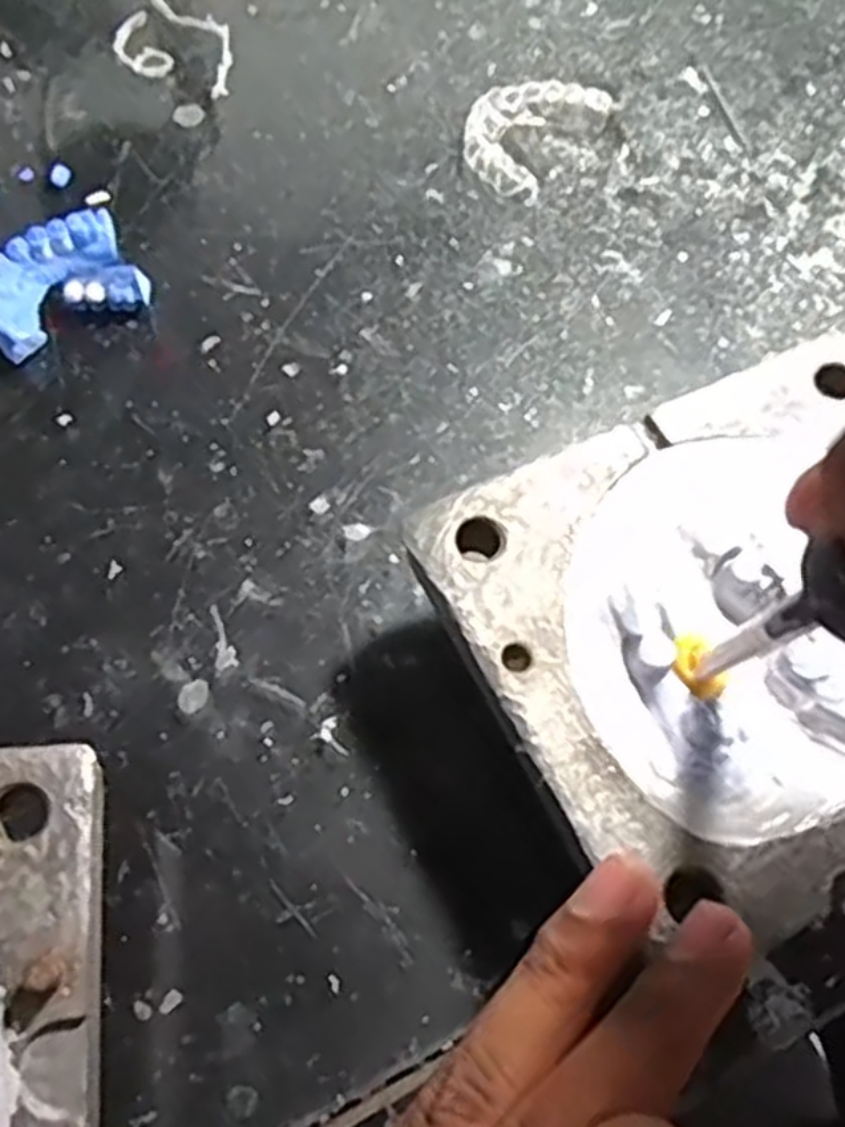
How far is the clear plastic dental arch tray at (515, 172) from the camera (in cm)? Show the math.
Edge pixels: (601, 88), (497, 194)
Actual size ~ 5.0 cm
Size in pixels = sqrt((601 - 497)**2 + (194 - 88)**2) = 148 px
Focal length ~ 1010 px
Distance = focal length * actual size / size in pixels = 1010 * 5.0 / 148 = 34.1 cm
